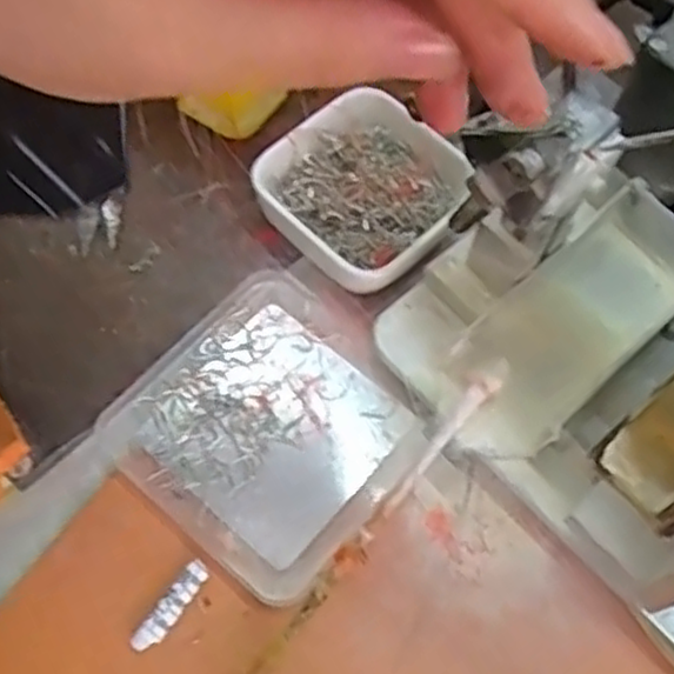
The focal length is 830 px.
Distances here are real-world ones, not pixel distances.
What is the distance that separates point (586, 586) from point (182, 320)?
198 millimetres

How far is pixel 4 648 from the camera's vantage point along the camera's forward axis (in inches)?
11.97

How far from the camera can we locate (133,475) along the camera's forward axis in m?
0.34

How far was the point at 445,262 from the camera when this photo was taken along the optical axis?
13.83 inches

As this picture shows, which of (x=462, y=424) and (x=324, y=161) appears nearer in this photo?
(x=462, y=424)

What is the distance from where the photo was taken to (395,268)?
362mm

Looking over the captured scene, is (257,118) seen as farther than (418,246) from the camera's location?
Yes

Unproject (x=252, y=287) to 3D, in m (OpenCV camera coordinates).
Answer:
(-0.038, -0.022, 0.372)

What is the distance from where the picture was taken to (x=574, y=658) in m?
0.31

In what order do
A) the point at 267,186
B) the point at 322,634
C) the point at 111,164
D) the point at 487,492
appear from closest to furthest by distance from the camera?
the point at 111,164, the point at 322,634, the point at 487,492, the point at 267,186

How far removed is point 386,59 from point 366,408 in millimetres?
203

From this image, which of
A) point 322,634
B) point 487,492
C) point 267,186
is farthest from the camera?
point 267,186

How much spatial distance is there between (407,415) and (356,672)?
0.10m

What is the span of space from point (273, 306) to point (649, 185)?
0.555 feet

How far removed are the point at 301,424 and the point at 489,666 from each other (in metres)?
0.12

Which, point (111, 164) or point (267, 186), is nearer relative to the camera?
point (111, 164)

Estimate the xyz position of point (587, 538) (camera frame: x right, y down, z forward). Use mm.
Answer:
(90, 72, 298)

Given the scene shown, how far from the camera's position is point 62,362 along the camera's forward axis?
1.190 feet

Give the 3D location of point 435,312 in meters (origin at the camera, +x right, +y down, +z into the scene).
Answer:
(0.042, -0.010, 0.350)

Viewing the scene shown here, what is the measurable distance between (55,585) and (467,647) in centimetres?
15.6

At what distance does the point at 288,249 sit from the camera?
1.281 feet

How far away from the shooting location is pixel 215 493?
0.33m

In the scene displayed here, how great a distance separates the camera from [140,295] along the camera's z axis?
37.5 centimetres
